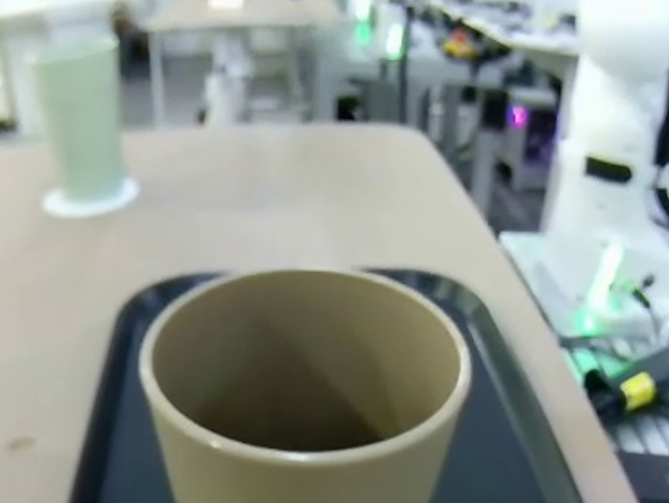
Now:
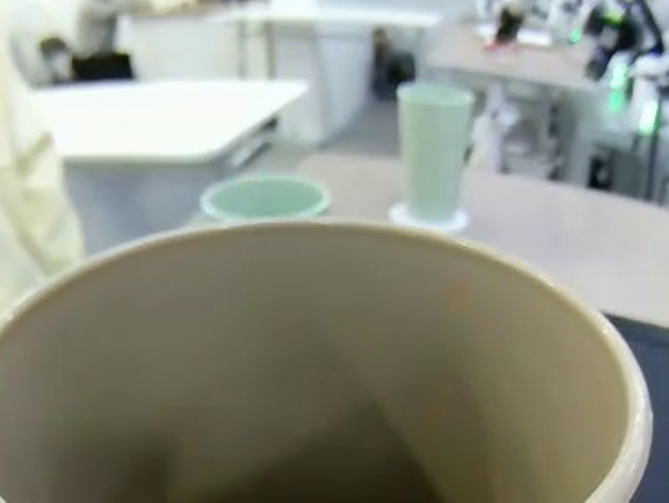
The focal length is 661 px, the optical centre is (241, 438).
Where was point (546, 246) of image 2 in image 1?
[237, 200]
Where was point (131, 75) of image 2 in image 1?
out of view
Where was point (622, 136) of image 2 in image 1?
[370, 65]
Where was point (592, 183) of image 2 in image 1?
[344, 122]
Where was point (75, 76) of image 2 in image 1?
out of view
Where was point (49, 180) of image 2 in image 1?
out of view
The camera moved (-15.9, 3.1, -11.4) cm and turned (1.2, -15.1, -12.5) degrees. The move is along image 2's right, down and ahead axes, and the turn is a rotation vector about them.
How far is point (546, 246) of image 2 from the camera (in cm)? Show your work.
In image 1: (237, 200)
Lens distortion: too large to triangulate
Depth by eye ≈ 70.2 cm
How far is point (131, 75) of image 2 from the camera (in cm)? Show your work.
In image 1: out of view, so can't triangulate
Depth by eye ≈ 345.4 cm
